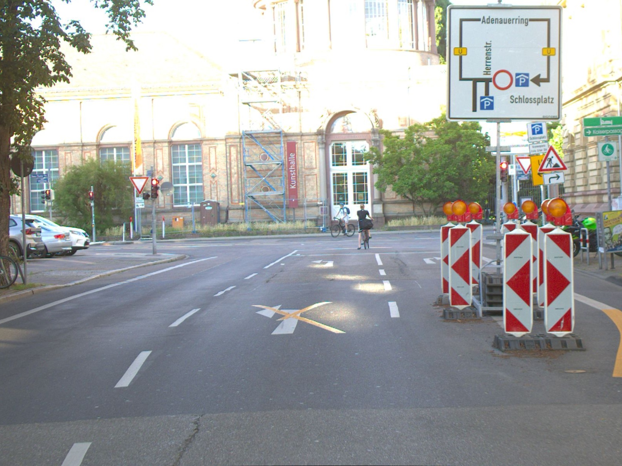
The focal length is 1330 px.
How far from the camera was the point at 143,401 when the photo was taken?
1071 cm

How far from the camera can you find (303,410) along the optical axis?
987 cm

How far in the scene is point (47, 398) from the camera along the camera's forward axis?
11.4 m

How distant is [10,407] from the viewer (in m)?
10.6

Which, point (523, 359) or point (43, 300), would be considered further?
point (43, 300)

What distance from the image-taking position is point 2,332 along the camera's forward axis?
18450mm

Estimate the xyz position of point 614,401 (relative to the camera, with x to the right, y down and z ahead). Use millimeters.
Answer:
(2358, 1300, 10312)

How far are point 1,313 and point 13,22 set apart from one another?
6.48 m

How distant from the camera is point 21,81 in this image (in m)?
28.8

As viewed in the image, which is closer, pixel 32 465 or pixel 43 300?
pixel 32 465

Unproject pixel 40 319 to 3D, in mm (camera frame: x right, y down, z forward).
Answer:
(-4171, 1323, 20615)

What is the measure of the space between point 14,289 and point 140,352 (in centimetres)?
1384

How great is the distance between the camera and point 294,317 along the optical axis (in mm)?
18172

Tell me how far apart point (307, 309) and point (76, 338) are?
4132 millimetres

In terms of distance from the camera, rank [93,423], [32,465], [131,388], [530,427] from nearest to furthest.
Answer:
[32,465] < [530,427] < [93,423] < [131,388]

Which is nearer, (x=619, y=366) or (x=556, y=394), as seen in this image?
(x=556, y=394)

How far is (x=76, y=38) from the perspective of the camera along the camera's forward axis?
89.5 ft

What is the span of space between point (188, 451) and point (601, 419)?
9.58ft

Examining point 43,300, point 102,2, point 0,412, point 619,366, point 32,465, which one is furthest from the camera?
point 102,2

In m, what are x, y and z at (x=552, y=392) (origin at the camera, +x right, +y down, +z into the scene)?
(1.93, 1.27, 10.61)

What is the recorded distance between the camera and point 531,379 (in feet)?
37.6

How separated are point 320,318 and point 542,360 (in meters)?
5.50

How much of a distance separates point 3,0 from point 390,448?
67.3 feet
